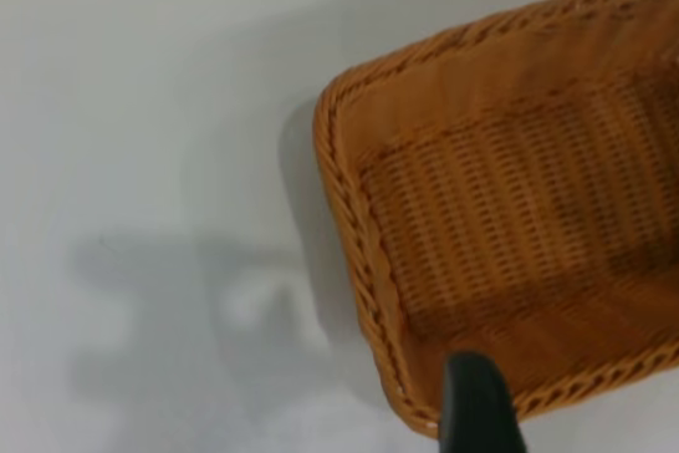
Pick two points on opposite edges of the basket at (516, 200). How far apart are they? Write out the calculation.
Physical span ≈ 20.6 cm
Edge pixels: (501, 12), (603, 391)
Span in the image = √((603 − 501)² + (391 − 12)²) = 392 px
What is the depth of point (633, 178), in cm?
49.4
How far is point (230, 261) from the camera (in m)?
0.473
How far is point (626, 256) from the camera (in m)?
0.487
